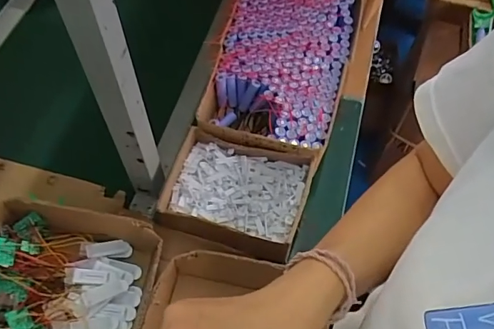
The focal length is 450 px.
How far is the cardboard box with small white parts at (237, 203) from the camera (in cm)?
71.5
